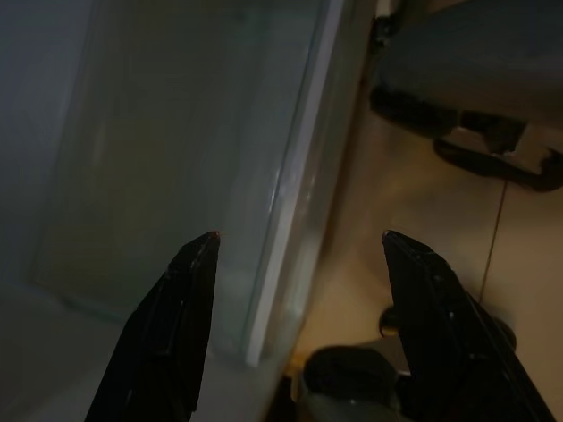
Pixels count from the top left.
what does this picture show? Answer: a robot gripper's two black fingers in a dark spot, with a pale flat panel on one side and a tan tiled-looking surface with dark objects on the other.
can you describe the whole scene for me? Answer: it's a dim, blurry view with two dark gripper fingers reaching in from the bottom. on the left there's a big pale greenish-grey panel with a lighter strip along its edge. on the right is a tan surface with a thin dark seam and some dark, rounded objects at the top and bottom.
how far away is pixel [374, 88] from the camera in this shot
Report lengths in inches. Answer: 14.5
